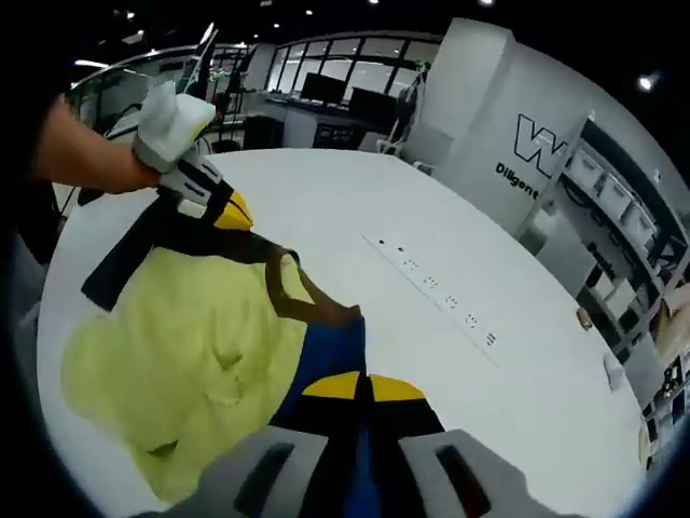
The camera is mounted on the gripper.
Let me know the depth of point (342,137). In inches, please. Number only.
76.5
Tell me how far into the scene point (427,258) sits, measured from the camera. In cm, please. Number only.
37.7
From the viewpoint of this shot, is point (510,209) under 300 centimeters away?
Yes.
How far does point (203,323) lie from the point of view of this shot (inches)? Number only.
6.8
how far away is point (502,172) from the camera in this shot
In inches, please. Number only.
72.1
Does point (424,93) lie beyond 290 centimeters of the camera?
No.
